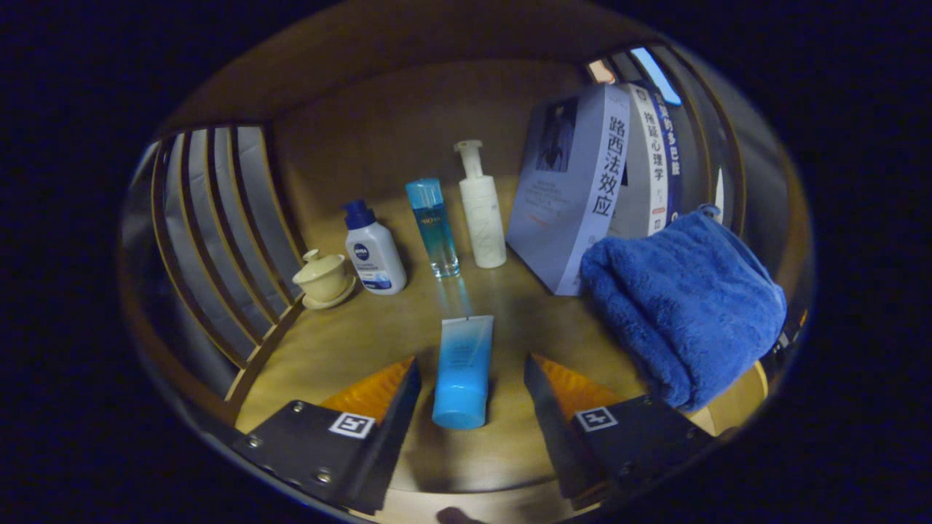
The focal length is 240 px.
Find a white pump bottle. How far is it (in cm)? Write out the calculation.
Pixel: (482, 211)
Opposite edges: (463, 207), (498, 200)
Span in pixels = sqrt((498 - 463)^2 + (207 - 200)^2) = 36 px
Real span: about 4.3 cm
Distance from the camera = focal length * real span / span in pixels = 240 * 4.3 / 36 = 28.7 cm
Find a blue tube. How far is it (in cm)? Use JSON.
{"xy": [462, 371], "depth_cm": 13.2}
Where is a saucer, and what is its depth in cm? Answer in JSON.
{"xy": [330, 303], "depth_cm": 27.0}
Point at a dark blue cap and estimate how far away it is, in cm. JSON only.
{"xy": [360, 217], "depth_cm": 23.8}
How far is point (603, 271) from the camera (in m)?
0.172
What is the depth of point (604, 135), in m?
0.145
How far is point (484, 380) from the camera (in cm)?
13.1
